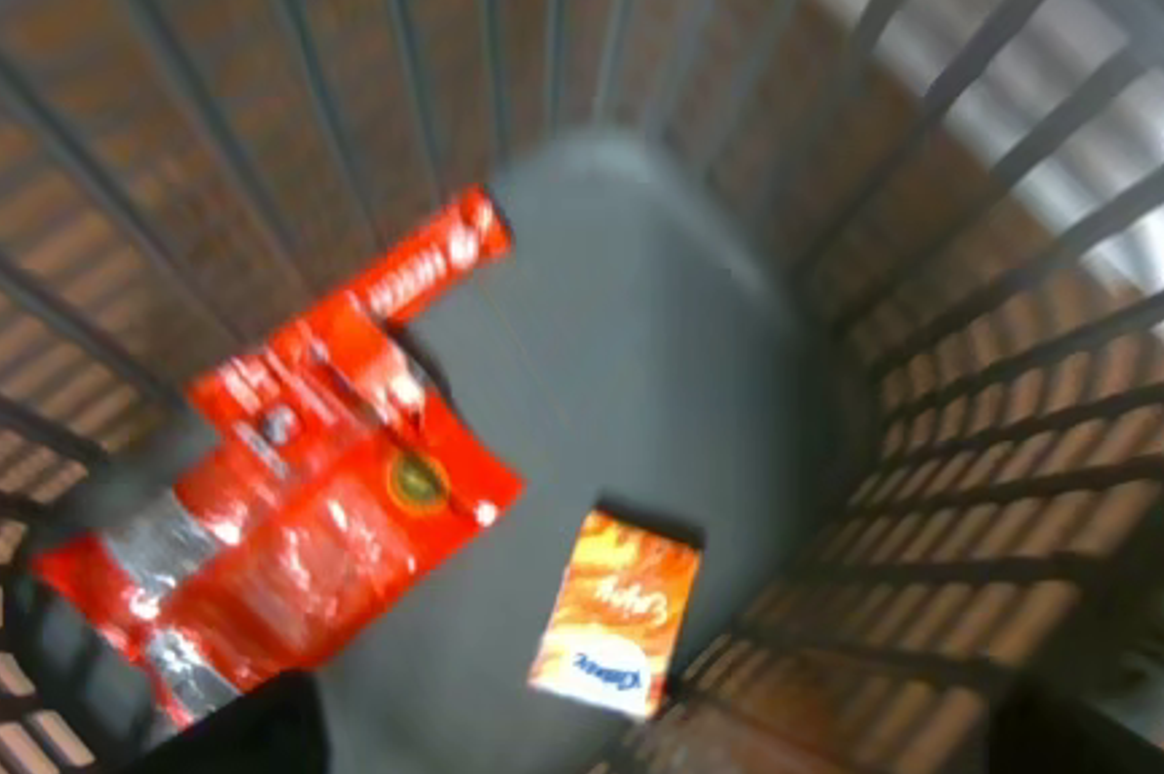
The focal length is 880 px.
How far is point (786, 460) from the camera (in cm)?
41.5
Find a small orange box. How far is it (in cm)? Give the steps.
Location: (622, 608)
Edge pixels: (559, 591), (682, 630)
Apparent span = sqrt((682 - 559)**2 + (630 - 591)**2) = 129 px
True span ~ 5.3 cm
Depth = focal length * true span / apparent span = 880 * 5.3 / 129 = 36.2 cm
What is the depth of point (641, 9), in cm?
36.7
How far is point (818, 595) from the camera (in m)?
0.336
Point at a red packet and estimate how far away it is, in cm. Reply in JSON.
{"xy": [297, 506], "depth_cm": 35.3}
